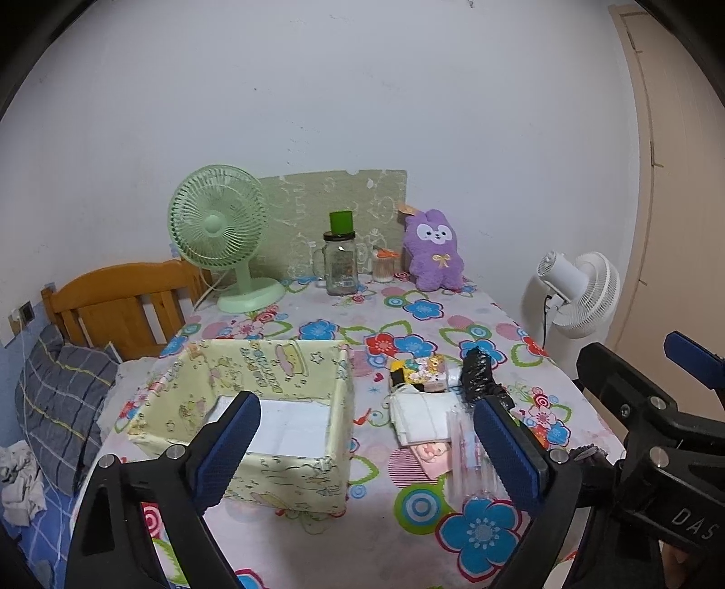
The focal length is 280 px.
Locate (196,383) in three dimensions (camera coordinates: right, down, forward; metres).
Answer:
(-0.201, 0.079, 0.282)

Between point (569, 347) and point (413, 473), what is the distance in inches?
46.52

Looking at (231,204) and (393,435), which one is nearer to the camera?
(393,435)

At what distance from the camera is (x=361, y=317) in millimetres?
538

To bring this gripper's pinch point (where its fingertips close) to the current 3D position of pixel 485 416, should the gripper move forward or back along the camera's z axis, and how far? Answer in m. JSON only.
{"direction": "back", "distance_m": 0.033}

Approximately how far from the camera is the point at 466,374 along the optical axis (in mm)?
333

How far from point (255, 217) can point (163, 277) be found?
16.75 inches

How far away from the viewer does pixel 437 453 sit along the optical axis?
25.6 cm

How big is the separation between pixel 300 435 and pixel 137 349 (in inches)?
34.41

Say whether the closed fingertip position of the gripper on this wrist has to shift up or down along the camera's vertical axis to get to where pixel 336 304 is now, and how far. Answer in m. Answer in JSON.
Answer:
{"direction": "up", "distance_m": 0.060}

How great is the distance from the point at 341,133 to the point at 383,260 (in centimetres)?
34.4

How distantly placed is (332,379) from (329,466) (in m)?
0.143

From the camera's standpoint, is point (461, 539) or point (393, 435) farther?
point (393, 435)

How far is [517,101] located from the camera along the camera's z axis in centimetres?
54.6

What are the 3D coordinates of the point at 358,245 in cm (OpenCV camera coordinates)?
(-1.9, -18.9, 72.7)

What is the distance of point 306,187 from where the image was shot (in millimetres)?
639

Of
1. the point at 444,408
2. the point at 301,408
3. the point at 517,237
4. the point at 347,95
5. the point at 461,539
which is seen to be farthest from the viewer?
the point at 517,237

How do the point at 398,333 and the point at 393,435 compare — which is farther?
the point at 398,333

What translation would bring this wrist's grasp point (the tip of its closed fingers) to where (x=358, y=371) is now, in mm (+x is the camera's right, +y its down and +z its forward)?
(-9, 45, 267)

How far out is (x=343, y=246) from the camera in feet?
1.918

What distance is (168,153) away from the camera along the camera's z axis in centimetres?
52.1

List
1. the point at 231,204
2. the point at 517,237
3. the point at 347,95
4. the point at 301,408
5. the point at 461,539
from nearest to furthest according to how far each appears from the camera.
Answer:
the point at 461,539 → the point at 301,408 → the point at 231,204 → the point at 347,95 → the point at 517,237

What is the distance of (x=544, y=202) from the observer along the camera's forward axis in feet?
2.318

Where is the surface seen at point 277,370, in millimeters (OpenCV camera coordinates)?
(-100, 61, 304)

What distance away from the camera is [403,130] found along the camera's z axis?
23.25 inches

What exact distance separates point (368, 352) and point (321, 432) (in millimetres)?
173

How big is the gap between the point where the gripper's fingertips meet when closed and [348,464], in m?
0.155
